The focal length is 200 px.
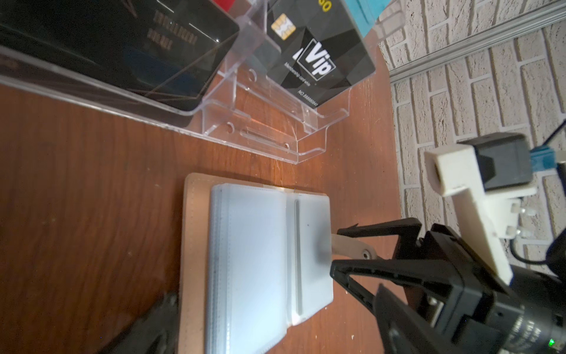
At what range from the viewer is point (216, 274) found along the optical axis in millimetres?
103

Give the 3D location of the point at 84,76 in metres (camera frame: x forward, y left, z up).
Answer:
(0.071, 0.070, 0.036)

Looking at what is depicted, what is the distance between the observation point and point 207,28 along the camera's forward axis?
0.251ft

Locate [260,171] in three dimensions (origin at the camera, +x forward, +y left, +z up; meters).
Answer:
(0.154, 0.014, 0.009)

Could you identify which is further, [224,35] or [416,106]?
[416,106]

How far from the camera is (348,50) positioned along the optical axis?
0.403 ft

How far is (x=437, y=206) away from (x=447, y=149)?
23.25 inches

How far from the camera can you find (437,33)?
561 millimetres

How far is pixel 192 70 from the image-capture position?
8.6 cm

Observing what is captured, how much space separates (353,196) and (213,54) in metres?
0.277

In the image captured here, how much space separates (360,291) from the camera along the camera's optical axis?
16.1 cm

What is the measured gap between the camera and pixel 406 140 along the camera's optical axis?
66.6 centimetres

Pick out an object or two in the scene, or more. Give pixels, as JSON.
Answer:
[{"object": "tan strap", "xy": [348, 246]}]

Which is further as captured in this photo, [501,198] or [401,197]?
[401,197]

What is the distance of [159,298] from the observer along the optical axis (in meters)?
0.094

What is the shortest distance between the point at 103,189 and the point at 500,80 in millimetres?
860

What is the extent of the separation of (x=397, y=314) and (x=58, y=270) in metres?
0.126

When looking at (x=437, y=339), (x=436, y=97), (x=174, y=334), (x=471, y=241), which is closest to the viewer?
(x=437, y=339)
